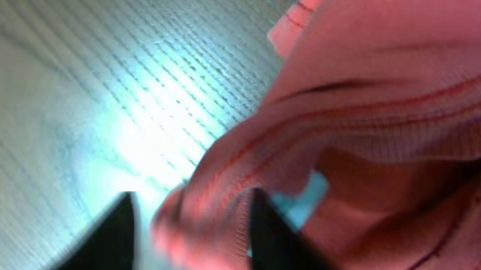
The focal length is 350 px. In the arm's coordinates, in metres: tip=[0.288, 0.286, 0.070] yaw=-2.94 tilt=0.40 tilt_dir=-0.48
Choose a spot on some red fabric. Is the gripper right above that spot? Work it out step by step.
Red fabric: at (399, 108)
Going straight down, the gripper lands at: (242, 132)
Gap right in the picture ≈ 0.059 m
Gap up in the picture ≈ 0.024 m
Picture right, in the arm's axes = (cos(yaw), sin(yaw)) = (cos(-2.94), sin(-2.94)) = (-0.980, -0.200)
Picture up, in the arm's axes = (-sin(yaw), cos(yaw)) = (0.200, -0.980)
Move = gap right × picture right + gap up × picture up = 0.059 × (-0.980, -0.200) + 0.024 × (0.200, -0.980) = (-0.053, -0.035) m
Target = tip + move = (0.288, 0.286) + (-0.053, -0.035) = (0.235, 0.251) m
Distance to move = √((-0.053)² + (-0.035)²) = 0.064 m
Lined up (within 0.02 m)? 0.064 ≥ 0.02, so no
